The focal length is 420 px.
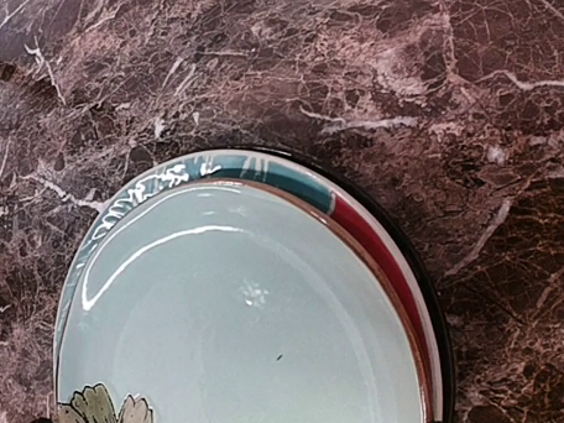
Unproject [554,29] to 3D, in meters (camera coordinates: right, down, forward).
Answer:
(0.129, -0.086, 0.160)

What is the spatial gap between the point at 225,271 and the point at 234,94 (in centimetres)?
11.3

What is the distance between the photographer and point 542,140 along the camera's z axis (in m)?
0.157

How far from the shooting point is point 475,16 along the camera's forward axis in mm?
179

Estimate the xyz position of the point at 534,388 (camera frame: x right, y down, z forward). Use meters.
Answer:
(0.103, 0.068, 0.139)

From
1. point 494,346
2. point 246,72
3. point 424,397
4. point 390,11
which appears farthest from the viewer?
point 246,72

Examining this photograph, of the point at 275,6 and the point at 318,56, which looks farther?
the point at 275,6

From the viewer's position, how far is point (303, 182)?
0.163 m

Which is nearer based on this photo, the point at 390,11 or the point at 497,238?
the point at 497,238

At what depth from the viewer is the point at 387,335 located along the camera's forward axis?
13.0 centimetres

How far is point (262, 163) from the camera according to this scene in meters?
0.174

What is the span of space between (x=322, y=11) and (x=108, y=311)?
0.656ft

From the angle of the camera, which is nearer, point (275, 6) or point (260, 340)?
point (260, 340)

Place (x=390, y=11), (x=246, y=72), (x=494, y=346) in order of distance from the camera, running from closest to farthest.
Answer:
(x=494, y=346) → (x=390, y=11) → (x=246, y=72)

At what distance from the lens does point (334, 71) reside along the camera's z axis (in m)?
0.210

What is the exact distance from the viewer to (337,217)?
15.4cm

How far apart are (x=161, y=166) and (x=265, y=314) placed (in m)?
0.091

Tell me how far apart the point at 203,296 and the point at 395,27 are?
16.1cm

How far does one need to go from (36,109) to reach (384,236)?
0.359m

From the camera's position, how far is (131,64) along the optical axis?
0.291 meters

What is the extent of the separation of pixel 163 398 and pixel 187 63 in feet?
0.665

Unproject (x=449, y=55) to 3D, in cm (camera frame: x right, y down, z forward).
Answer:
(8.1, -7.4, 18.3)

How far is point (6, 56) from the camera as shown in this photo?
0.430 metres
